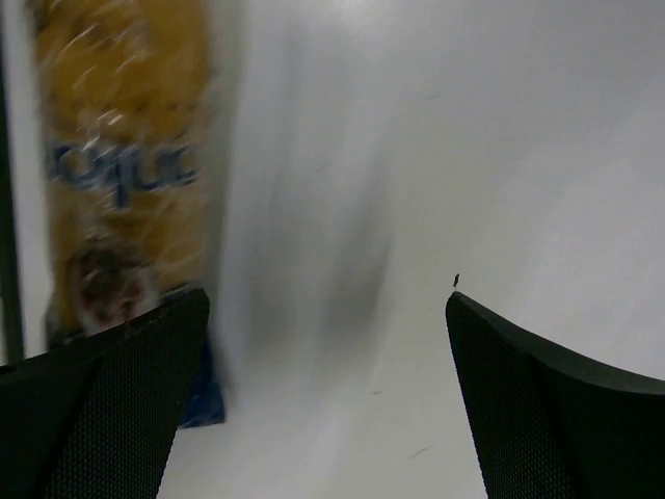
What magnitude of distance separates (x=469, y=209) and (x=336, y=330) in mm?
96

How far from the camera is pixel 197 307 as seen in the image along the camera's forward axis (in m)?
0.140

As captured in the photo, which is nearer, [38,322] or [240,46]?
[240,46]

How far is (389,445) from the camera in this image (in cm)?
28.0

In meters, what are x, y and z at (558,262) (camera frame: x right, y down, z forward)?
(0.121, 0.009, 0.226)

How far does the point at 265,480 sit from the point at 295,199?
0.683 ft

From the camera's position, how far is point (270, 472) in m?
0.276

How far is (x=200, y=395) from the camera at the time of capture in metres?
0.211

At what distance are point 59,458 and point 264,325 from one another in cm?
14.7

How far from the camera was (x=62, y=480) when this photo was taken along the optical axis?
75 mm

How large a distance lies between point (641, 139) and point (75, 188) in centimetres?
24.7

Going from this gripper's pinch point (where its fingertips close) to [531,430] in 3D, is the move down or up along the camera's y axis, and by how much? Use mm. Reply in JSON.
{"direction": "down", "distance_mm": 18}

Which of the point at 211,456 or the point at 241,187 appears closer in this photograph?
the point at 241,187

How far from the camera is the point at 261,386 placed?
0.238 metres

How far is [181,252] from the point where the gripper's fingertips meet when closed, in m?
0.063

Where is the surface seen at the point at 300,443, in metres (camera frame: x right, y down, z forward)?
(-0.027, 0.129, 0.267)

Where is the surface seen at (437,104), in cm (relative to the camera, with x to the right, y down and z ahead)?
(4.2, -6.2, 17.7)

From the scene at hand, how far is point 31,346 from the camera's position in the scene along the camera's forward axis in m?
0.201

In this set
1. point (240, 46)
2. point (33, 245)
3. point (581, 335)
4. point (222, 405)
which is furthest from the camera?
point (581, 335)

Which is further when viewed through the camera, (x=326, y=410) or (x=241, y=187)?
(x=326, y=410)

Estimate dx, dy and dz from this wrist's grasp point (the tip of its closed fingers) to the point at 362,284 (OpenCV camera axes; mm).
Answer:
(16, 1, 65)

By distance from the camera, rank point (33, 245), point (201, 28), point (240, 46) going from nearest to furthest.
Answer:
point (201, 28) → point (240, 46) → point (33, 245)

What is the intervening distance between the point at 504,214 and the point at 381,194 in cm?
6.6

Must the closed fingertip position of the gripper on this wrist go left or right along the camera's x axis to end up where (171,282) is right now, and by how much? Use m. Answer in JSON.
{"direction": "left", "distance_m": 0.063}

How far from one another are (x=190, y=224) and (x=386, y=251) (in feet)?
0.310

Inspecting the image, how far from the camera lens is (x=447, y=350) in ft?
0.803

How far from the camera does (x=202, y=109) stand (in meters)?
0.145
